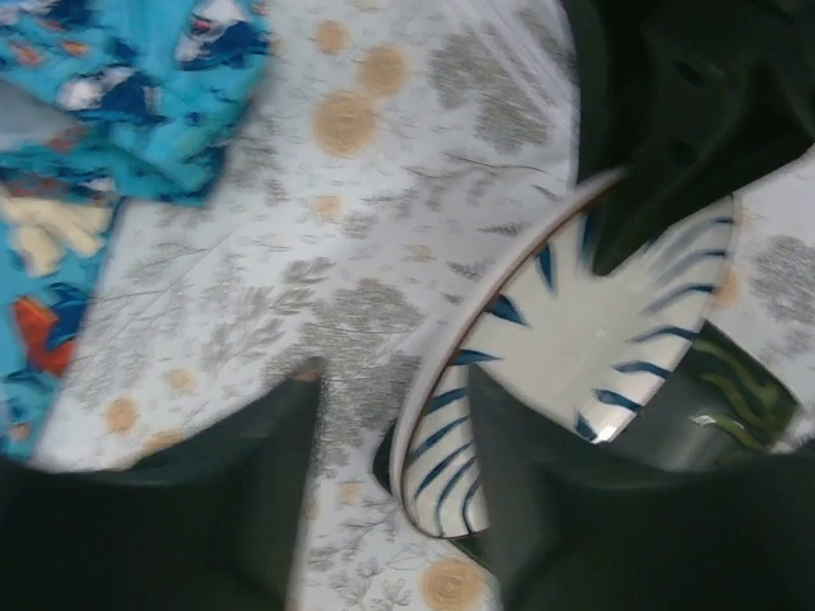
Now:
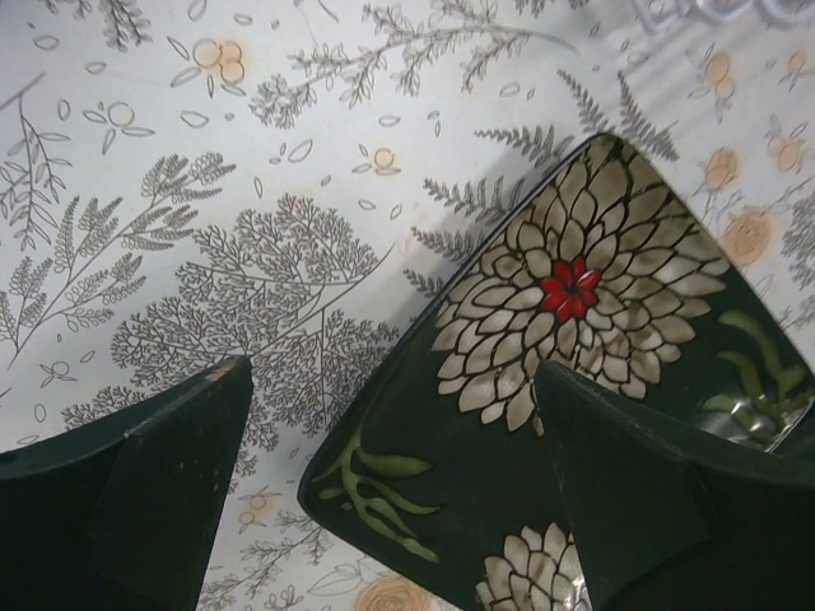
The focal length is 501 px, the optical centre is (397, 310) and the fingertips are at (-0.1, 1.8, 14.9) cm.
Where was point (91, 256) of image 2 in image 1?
[255, 320]
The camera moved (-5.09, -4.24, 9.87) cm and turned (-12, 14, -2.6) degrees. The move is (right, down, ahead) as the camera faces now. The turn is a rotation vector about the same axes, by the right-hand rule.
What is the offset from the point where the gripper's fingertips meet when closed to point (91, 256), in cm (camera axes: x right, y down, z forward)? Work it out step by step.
Same point in image 1: (255, 320)
Lens distortion: small
Corrected for the turn = (255, 320) rotated by (12, -14, 2.6) degrees = (107, 198)
Disparity in y = 198 - 256 = -58 px
Pixels from centre = 198 - 310 = -112 px
Depth = (focal length · move down - pixels from centre · move ahead) / disparity = (501 · (-4.24) - (-112) · 9.87) / (-58) = (-2124.24 - (-1105.44)) / (-58) = -1018.8 / (-58) = 17.6 cm
Right of the camera ≈ -10.9 cm
Down from the camera ≈ -1.9 cm
Offset = (right, down, depth) - fingertips = (-10.9, -1.9, 17.6) - (-0.1, 1.8, 14.9) = (-10.8, -3.7, 2.7) cm
Is that point where the fingertips would close? no
